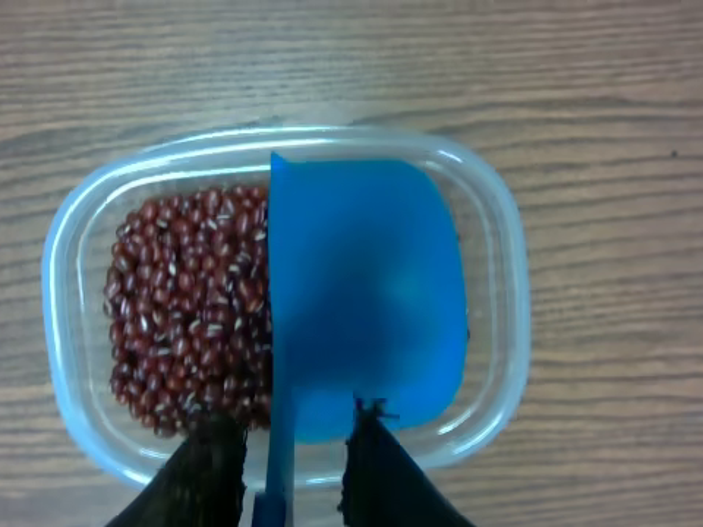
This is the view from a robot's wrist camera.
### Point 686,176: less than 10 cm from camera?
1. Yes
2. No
2

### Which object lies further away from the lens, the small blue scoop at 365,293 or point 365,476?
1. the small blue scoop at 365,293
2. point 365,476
1

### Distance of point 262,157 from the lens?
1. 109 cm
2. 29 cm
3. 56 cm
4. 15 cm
4

